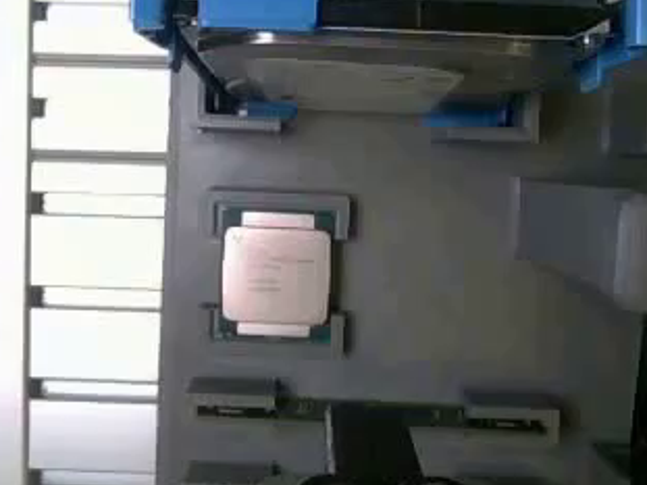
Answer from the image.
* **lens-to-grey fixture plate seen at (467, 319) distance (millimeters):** 340
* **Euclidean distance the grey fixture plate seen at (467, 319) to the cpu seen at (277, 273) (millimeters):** 81
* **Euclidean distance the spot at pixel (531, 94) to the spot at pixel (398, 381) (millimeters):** 128
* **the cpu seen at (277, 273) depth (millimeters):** 323
